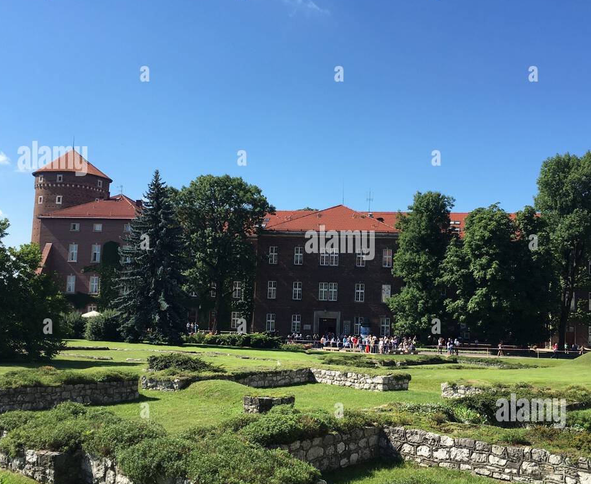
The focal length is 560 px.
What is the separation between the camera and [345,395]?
20.6 m

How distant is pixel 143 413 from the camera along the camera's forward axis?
52.5 feet

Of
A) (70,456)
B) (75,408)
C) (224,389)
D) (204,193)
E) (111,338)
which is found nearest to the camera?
(70,456)

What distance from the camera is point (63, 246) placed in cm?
6667

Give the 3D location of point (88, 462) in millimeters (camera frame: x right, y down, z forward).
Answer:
(-3442, 3693, 9401)

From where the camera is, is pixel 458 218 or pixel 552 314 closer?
pixel 552 314

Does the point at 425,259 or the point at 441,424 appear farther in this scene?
the point at 425,259

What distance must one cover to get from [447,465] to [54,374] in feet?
42.4

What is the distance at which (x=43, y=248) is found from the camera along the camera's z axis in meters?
66.7

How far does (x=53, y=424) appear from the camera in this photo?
34.3 ft

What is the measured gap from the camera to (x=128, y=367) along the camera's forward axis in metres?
26.6

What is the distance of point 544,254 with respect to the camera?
47868 millimetres

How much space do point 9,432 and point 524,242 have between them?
147 ft

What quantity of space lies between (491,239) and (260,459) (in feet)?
140

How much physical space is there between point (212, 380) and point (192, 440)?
11.9 meters

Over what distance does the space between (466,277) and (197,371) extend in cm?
3142

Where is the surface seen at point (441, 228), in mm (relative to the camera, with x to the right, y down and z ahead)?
(14232, -1349, 53382)

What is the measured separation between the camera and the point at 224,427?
406 inches

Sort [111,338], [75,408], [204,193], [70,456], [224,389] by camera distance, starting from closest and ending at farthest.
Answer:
[70,456], [75,408], [224,389], [111,338], [204,193]

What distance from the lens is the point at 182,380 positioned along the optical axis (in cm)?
2061

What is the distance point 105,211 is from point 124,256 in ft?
36.4

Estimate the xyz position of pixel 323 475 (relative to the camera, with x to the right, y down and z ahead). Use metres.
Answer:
(0.53, 4.39, 10.22)

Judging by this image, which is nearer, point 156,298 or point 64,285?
point 156,298
